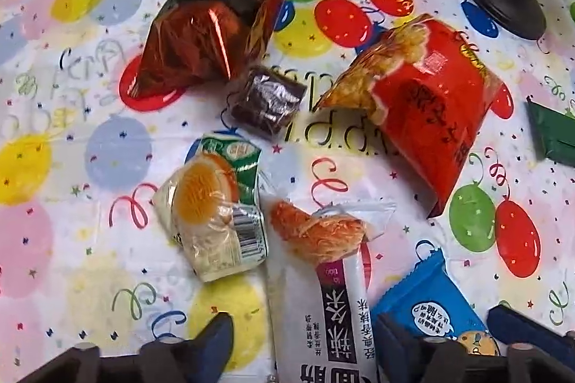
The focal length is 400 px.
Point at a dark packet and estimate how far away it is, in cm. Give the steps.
Location: (267, 104)
Opposite edges: (240, 90), (295, 114)
Span in the image = √((295 − 240)² + (114 − 90)²) = 60 px
Physical span ≈ 3.1 cm
Distance = focal length × physical span / span in the image = 400 × 3.1 / 60 = 20.7 cm
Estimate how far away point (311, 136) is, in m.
0.215
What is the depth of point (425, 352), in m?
0.102
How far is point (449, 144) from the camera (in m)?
0.184
